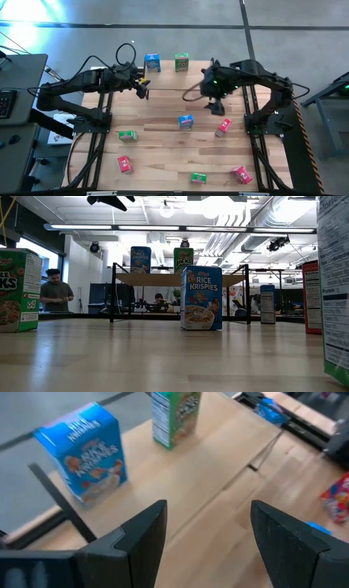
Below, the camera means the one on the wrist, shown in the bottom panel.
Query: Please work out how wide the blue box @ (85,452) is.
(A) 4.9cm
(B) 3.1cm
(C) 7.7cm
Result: C
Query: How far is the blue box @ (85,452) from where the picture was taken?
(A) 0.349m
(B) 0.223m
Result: B
